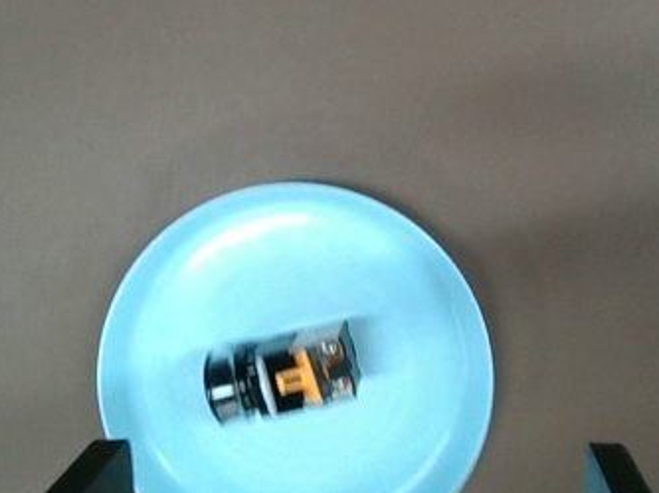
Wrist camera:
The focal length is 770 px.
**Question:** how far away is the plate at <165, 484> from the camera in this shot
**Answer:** 0.366 m

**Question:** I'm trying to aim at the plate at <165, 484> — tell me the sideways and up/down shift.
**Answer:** 0.106 m to the left, 0.094 m down

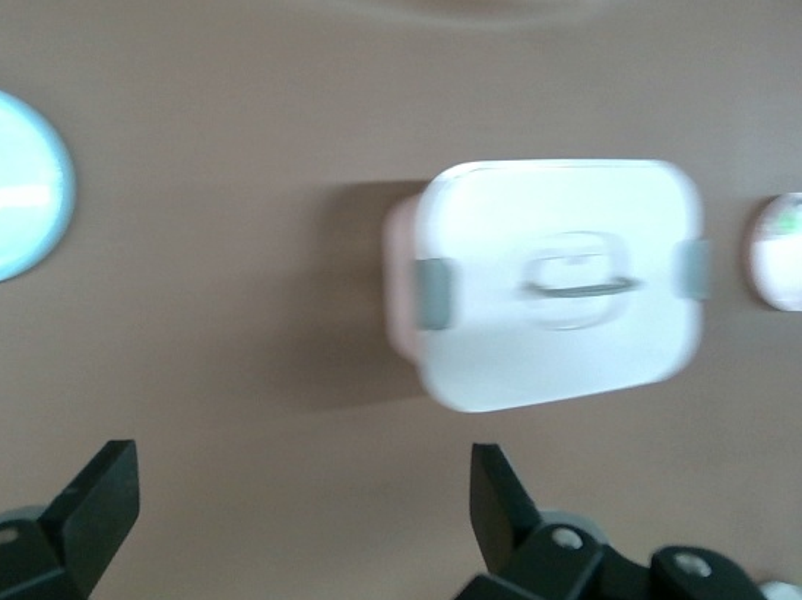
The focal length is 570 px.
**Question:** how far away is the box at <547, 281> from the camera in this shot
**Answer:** 0.549 m

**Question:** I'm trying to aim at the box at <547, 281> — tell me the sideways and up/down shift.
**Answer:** 0.211 m to the right, 0.008 m up

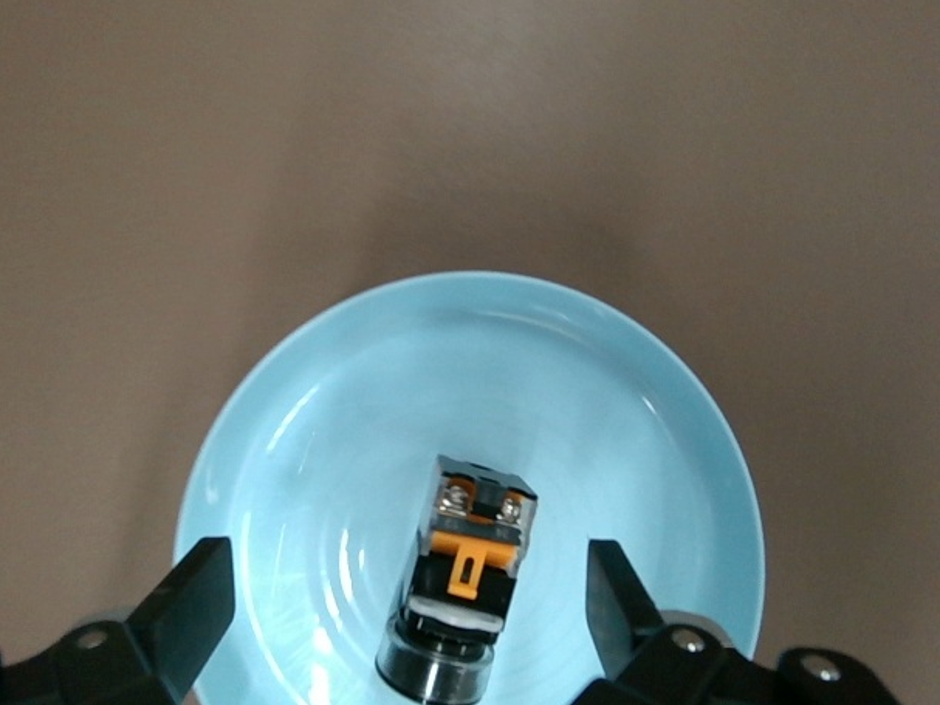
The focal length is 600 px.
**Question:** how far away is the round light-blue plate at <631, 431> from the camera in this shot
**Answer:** 0.204 m

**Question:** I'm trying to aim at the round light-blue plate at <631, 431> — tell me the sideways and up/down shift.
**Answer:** 0.072 m to the right, 0.029 m up

